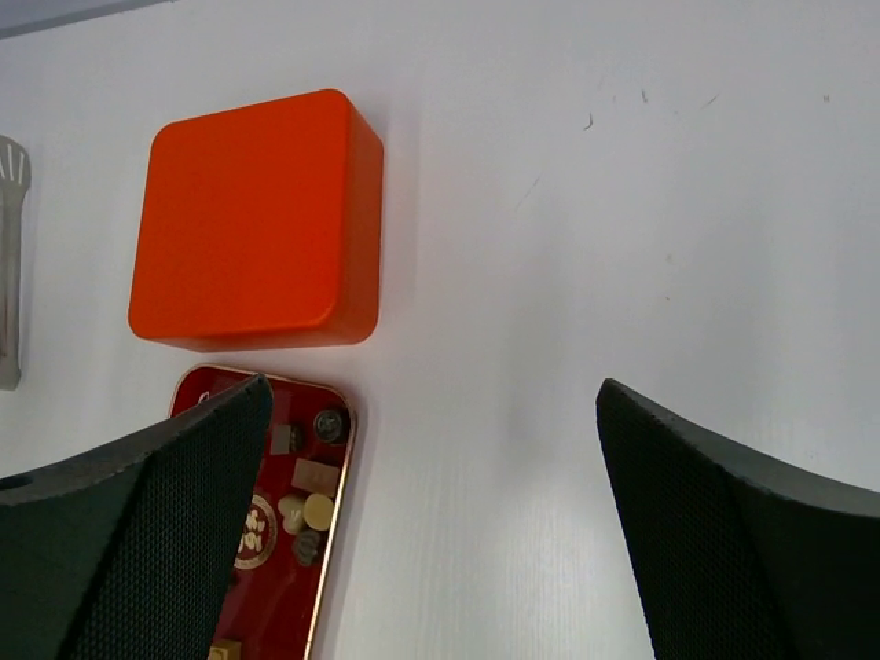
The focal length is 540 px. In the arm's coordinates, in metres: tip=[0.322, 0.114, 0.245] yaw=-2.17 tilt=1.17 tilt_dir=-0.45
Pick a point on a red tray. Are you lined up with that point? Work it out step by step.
Red tray: pixel (272, 598)
Where the gripper would land if lowered vertically: (547, 443)
Error right in the image ≈ -0.203 m
Error up in the image ≈ -0.111 m
Image right, in the arm's axes = (cos(yaw), sin(yaw)) = (cos(-2.17), sin(-2.17)) = (-0.564, -0.826)
Image up, in the arm's axes = (-sin(yaw), cos(yaw)) = (0.826, -0.564)
Move = error right · image right + error up · image up = -0.203 · (-0.564, -0.826) + (-0.111) · (0.826, -0.564) = (0.023, 0.230) m
Target = tip + move = (0.322, 0.114) + (0.023, 0.230) = (0.345, 0.344) m
Length of the move = √(0.023² + 0.230²) = 0.231 m
Lined up (within 0.02 m)? 0.231 ≥ 0.02, so no
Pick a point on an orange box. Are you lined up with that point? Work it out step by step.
Orange box: pixel (261, 239)
Where the gripper would land if lowered vertically: (547, 443)
Error right in the image ≈ -0.187 m
Error up in the image ≈ 0.140 m
Image right, in the arm's axes = (cos(yaw), sin(yaw)) = (cos(-2.17), sin(-2.17)) = (-0.564, -0.826)
Image up, in the arm's axes = (-sin(yaw), cos(yaw)) = (0.826, -0.564)
Move = error right · image right + error up · image up = -0.187 · (-0.564, -0.826) + 0.140 · (0.826, -0.564) = (0.221, 0.076) m
Target = tip + move = (0.322, 0.114) + (0.221, 0.076) = (0.543, 0.190) m
Length of the move = √(0.221² + 0.076²) = 0.234 m
Lined up (within 0.02 m)? 0.234 ≥ 0.02, so no
